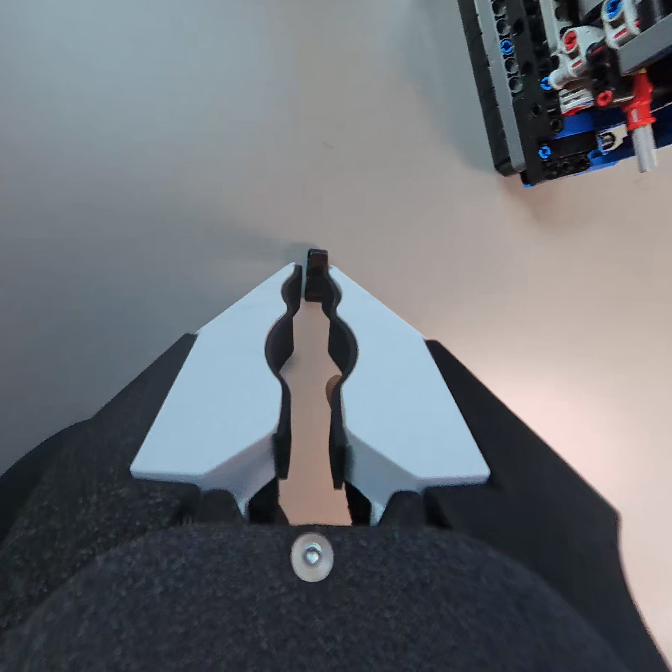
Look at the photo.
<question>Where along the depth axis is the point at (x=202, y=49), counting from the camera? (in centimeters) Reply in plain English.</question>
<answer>The point at (x=202, y=49) is at a depth of 13.7 centimetres.</answer>
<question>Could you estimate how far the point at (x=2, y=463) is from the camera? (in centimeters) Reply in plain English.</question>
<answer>In camera coordinates, the point at (x=2, y=463) has a depth of 14.0 centimetres.</answer>
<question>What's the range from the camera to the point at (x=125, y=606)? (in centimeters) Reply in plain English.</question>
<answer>The estimated depth of the point at (x=125, y=606) from the camera is 4.7 centimetres.</answer>
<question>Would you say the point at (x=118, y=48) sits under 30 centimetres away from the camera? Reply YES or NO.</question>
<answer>YES</answer>
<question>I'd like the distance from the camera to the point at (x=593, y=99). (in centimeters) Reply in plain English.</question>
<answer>Looking through the camera, the point at (x=593, y=99) is about 13.4 centimetres away.</answer>
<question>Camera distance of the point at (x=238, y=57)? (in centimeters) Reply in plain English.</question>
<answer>The estimated depth of the point at (x=238, y=57) from the camera is 14.2 centimetres.</answer>
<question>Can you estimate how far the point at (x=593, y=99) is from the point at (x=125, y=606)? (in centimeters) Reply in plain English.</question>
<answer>A string stretched from the point at (x=125, y=606) to the point at (x=593, y=99) would measure 19.3 centimetres.</answer>
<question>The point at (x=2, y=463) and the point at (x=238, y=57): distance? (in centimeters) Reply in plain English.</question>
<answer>From the point at (x=2, y=463) to the point at (x=238, y=57) it is 19.0 centimetres.</answer>
